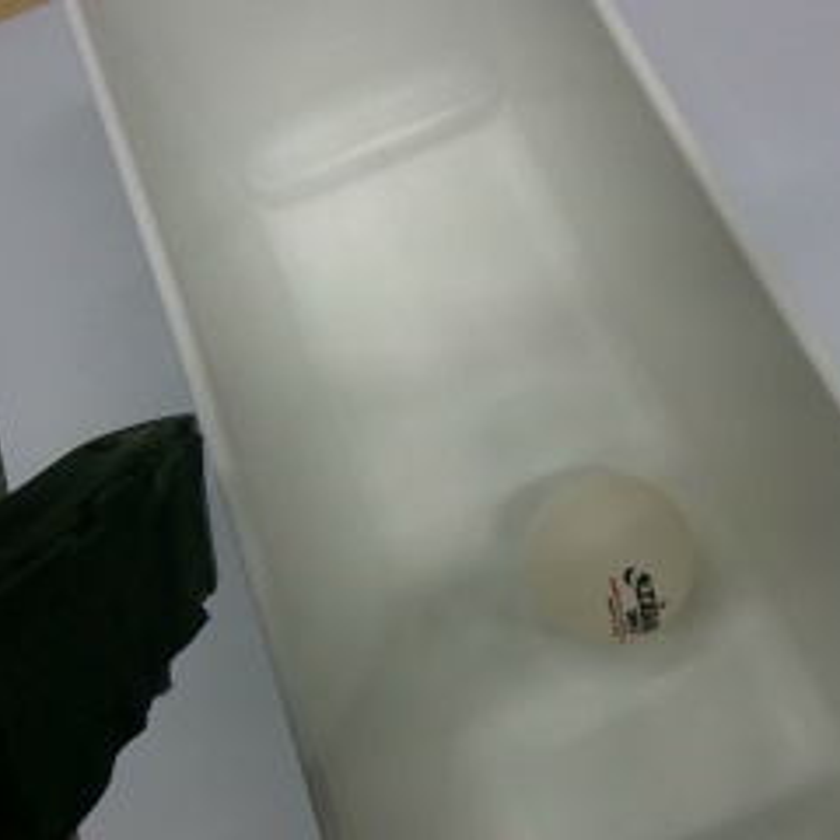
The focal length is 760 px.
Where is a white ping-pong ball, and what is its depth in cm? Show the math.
Position in the image: (614, 554)
Endpoints: (530, 556), (698, 556)
Span in the image = 698 - 530 = 168 px
True span ≈ 3.8 cm
Distance = focal length · true span / span in the image = 760 · 3.8 / 168 = 17.2 cm
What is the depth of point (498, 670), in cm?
19.7
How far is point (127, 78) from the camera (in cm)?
16.5
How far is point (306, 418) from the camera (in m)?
0.217
